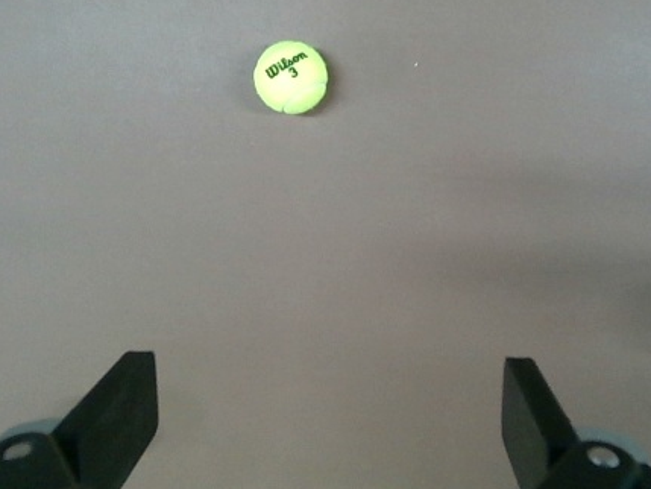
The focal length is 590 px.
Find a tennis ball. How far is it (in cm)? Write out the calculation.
Position in the image: (290, 70)
Edge pixels: (254, 77), (327, 77)
Apparent span = 327 − 254 = 73 px
True span ≈ 6.7 cm
Distance = focal length × true span ÷ apparent span = 590 × 6.7 ÷ 73 = 54.2 cm
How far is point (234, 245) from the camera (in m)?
0.613
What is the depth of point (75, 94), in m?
0.595
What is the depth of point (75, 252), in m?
0.615
